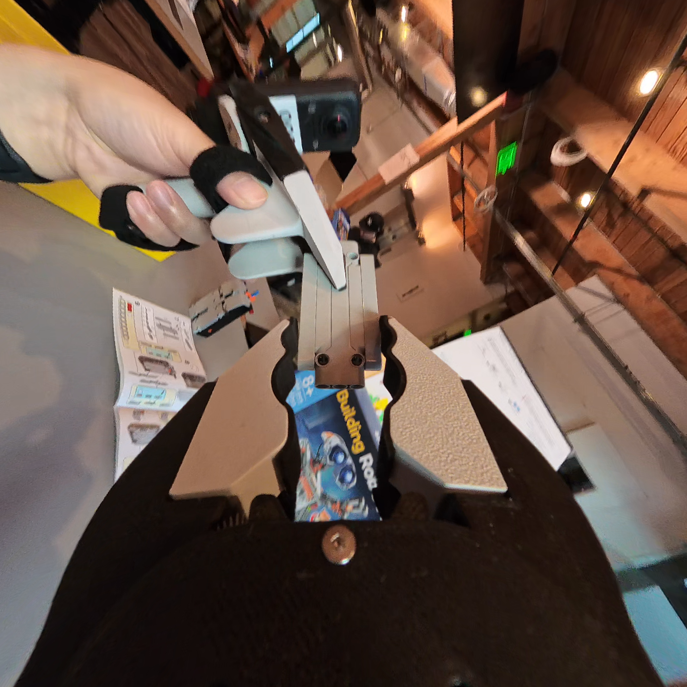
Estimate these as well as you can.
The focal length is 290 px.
* **nearest to cam (the point at <602, 277>|the point at <391, 17>):** point at <602, 277>
* **camera depth of the point at <313, 203> (metres):** 0.15
* **the point at <403, 174> camera range (metres):** 3.38
